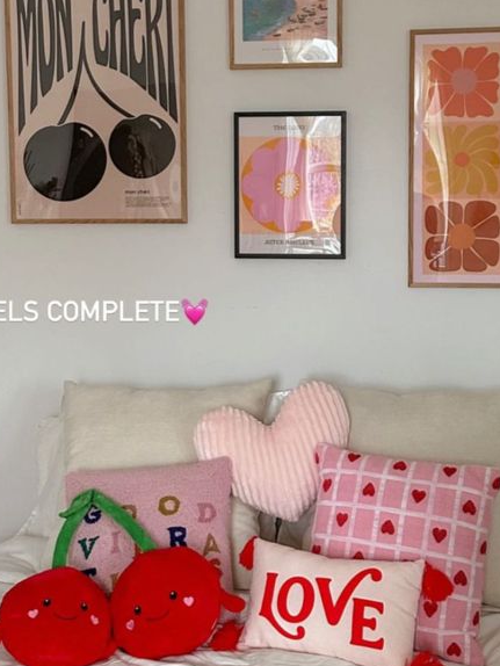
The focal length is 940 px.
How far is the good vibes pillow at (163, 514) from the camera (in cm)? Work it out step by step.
Opposite edges: (65, 506), (232, 506)
Real size: about 36.1 cm
Size in the image = 232 - 65 = 167 px
Distance from the camera = focal length * real size / size in the image = 940 * 36.1 / 167 = 203.2 cm
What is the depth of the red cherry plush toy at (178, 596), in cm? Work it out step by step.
Opposite edges: (110, 603), (245, 603)
Real size: about 26.3 cm
Size in the image = 245 - 110 = 135 px
Distance from the camera = focal length * real size / size in the image = 940 * 26.3 / 135 = 183.1 cm
